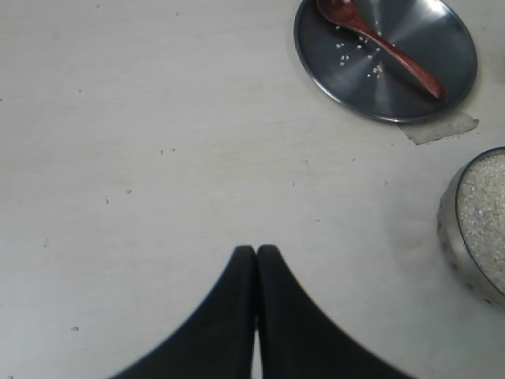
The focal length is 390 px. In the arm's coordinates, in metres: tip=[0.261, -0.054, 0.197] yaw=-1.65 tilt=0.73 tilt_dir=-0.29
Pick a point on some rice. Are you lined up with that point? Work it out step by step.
Rice: pixel (481, 193)
Going straight down, the gripper lands at: (205, 300)
Offset right in the image ≈ 0.217 m
Offset up in the image ≈ 0.084 m
Image right, in the arm's axes = (cos(yaw), sin(yaw)) = (cos(-1.65), sin(-1.65)) = (-0.079, -0.997)
Image up, in the arm's axes = (-sin(yaw), cos(yaw)) = (0.997, -0.079)
Move = offset right * image right + offset up * image up = 0.217 * (-0.079, -0.997) + 0.084 * (0.997, -0.079) = (0.067, -0.223) m
New position = tip + move = (0.261, -0.054) + (0.067, -0.223) = (0.328, -0.277) m
Length of the move = sqrt(0.067^2 + (-0.223)^2) = 0.233 m
Lined up (within 0.02 m)? 0.233 >= 0.02, so no
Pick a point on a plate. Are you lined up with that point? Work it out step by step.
Plate: pixel (424, 28)
Going straight down, the gripper lands at: (205, 300)
Offset right in the image ≈ 0.243 m
Offset up in the image ≈ 0.306 m
Image right, in the arm's axes = (cos(yaw), sin(yaw)) = (cos(-1.65), sin(-1.65)) = (-0.079, -0.997)
Image up, in the arm's axes = (-sin(yaw), cos(yaw)) = (0.997, -0.079)
Move = offset right * image right + offset up * image up = 0.243 * (-0.079, -0.997) + 0.306 * (0.997, -0.079) = (0.286, -0.266) m
New position = tip + move = (0.261, -0.054) + (0.286, -0.266) = (0.547, -0.320) m
Length of the move = sqrt(0.286^2 + (-0.266)^2) = 0.391 m
Lined up (within 0.02 m)? 0.391 >= 0.02, so no
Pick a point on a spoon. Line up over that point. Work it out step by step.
Spoon: pixel (341, 12)
Going straight down, the gripper lands at: (205, 300)
Offset right in the image ≈ 0.142 m
Offset up in the image ≈ 0.314 m
Image right, in the arm's axes = (cos(yaw), sin(yaw)) = (cos(-1.65), sin(-1.65)) = (-0.079, -0.997)
Image up, in the arm's axes = (-sin(yaw), cos(yaw)) = (0.997, -0.079)
Move = offset right * image right + offset up * image up = 0.142 * (-0.079, -0.997) + 0.314 * (0.997, -0.079) = (0.302, -0.166) m
New position = tip + move = (0.261, -0.054) + (0.302, -0.166) = (0.563, -0.220) m
Length of the move = sqrt(0.302^2 + (-0.166)^2) = 0.345 m
Lined up before the move (within 0.02 m)? 0.345 >= 0.02, so no
